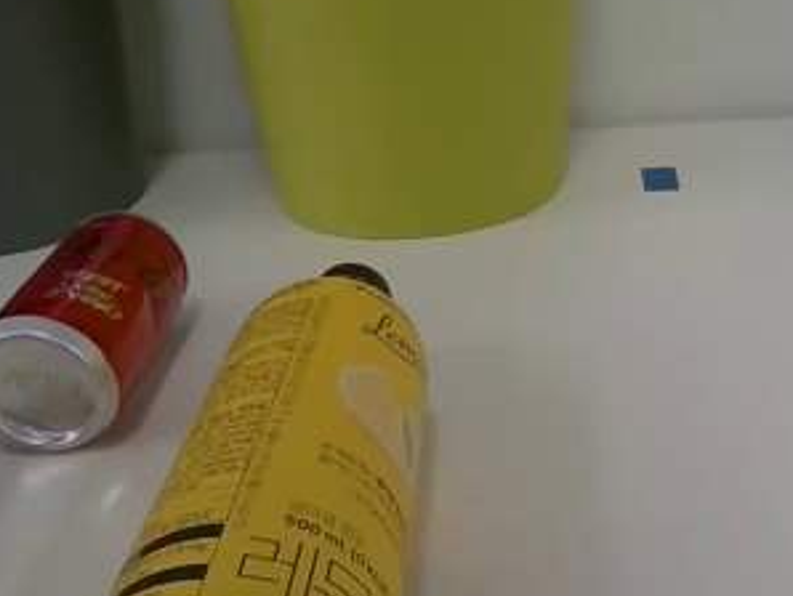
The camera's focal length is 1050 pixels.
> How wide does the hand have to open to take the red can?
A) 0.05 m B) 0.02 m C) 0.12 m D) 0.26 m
A) 0.05 m
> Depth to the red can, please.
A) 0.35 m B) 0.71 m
A) 0.35 m
